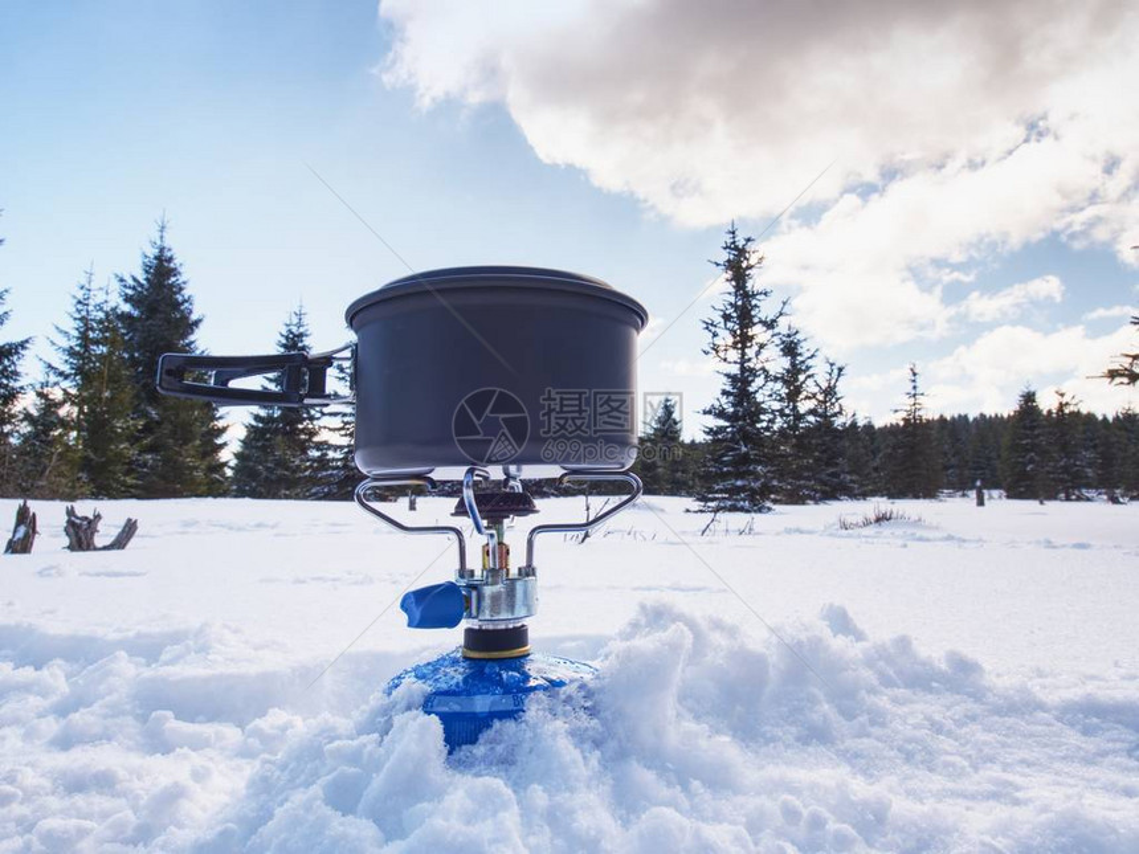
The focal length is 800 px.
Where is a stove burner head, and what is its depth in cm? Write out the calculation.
Location: (498, 505)
Edge pixels: (454, 507), (533, 503)
Size in pixels = √((533 - 454)² + (507 - 503)²) = 79 px
Actual size ≈ 4.3 cm
Depth = focal length × actual size / size in pixels = 800 × 4.3 / 79 = 43.5 cm
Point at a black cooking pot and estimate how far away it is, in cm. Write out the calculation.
Location: (468, 374)
Edge pixels: (158, 381), (635, 370)
Size in pixels = √((635 - 158)² + (381 - 370)²) = 477 px
Actual size ≈ 23.0 cm
Depth = focal length × actual size / size in pixels = 800 × 23.0 / 477 = 38.6 cm
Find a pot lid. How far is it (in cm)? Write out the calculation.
Location: (495, 280)
Edge pixels: (355, 301), (646, 311)
Size in pixels = √((646 - 355)² + (311 - 301)²) = 291 px
Actual size ≈ 14.0 cm
Depth = focal length × actual size / size in pixels = 800 × 14.0 / 291 = 38.5 cm
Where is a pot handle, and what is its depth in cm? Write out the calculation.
Location: (239, 368)
Edge pixels: (156, 379), (352, 397)
Size in pixels = √((352 - 156)² + (397 - 379)²) = 197 px
Actual size ≈ 10.2 cm
Depth = focal length × actual size / size in pixels = 800 × 10.2 / 197 = 41.4 cm
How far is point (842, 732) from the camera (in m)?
0.456
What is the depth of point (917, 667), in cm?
51.7
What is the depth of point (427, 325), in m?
0.388
